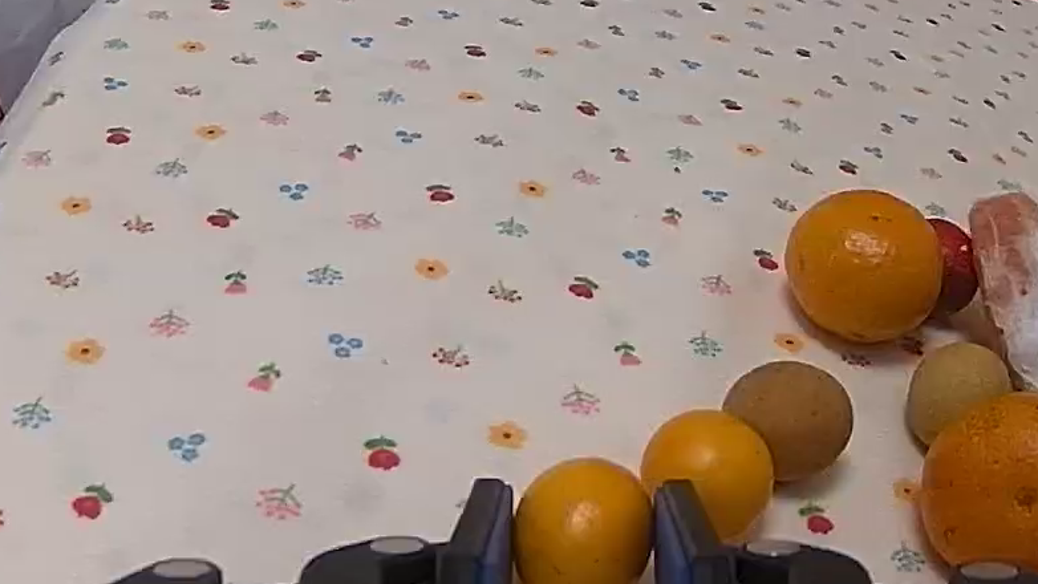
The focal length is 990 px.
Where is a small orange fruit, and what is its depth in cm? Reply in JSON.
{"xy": [705, 446], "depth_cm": 18.0}
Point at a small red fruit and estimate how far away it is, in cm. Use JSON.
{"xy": [956, 248], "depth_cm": 25.5}
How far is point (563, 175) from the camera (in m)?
0.28
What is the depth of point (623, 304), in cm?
24.0
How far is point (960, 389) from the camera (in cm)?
21.2
